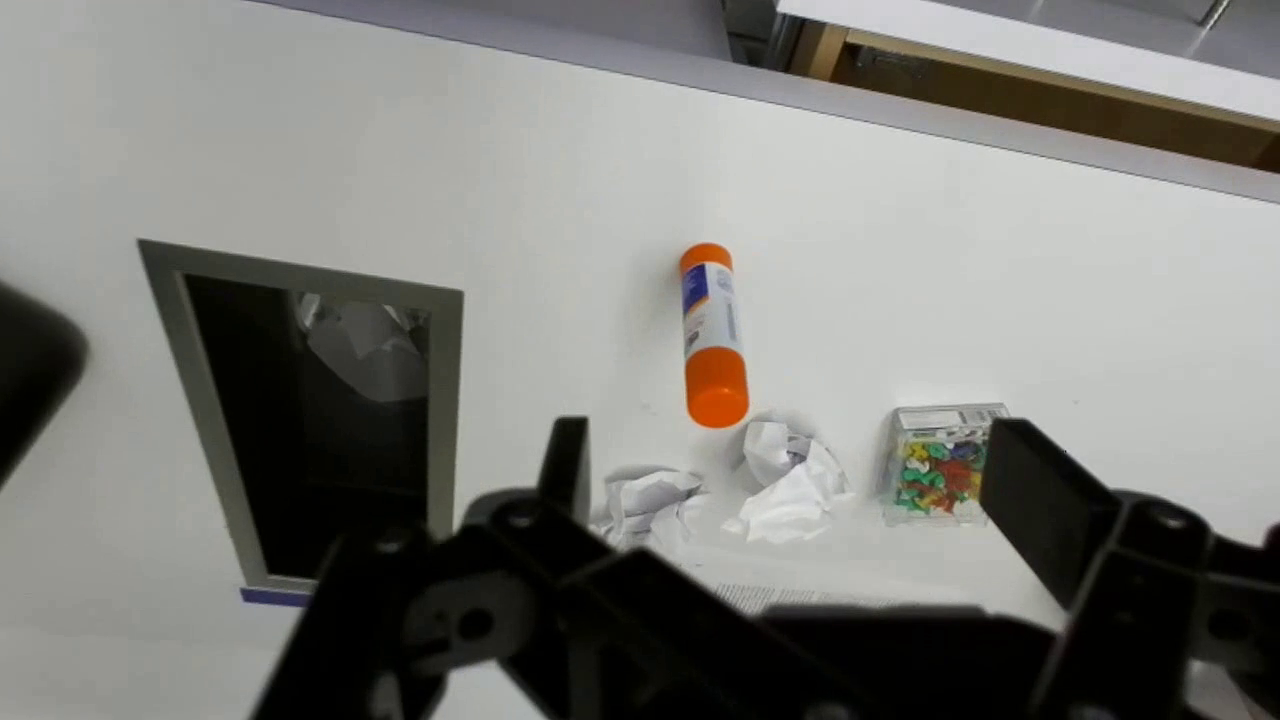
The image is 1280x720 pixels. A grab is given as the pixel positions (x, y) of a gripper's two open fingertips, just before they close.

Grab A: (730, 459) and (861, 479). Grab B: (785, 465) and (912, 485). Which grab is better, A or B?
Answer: A

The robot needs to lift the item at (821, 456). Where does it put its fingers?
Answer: [[714, 494], [860, 483]]

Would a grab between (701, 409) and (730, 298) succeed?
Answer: Yes

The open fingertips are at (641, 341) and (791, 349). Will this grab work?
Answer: Yes

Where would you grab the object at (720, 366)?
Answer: [[662, 362], [767, 353]]

